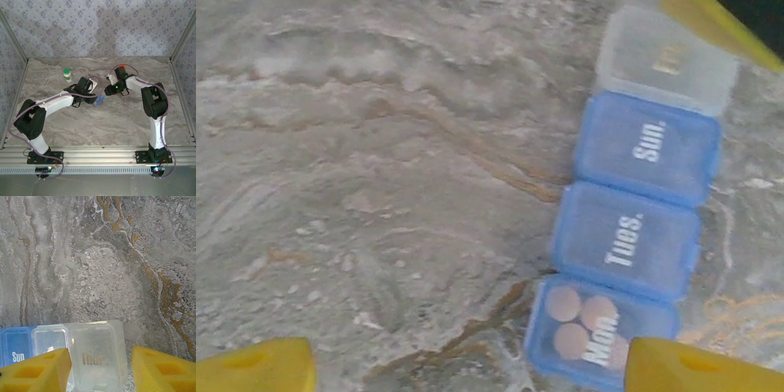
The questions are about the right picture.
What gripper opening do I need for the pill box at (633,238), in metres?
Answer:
0.028 metres.
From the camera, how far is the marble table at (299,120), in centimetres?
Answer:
18.8 centimetres.
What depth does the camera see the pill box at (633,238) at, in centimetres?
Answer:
14.8 centimetres.
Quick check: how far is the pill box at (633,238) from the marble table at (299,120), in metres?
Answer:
0.121 metres.
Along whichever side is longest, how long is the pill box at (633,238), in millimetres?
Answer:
41 millimetres.
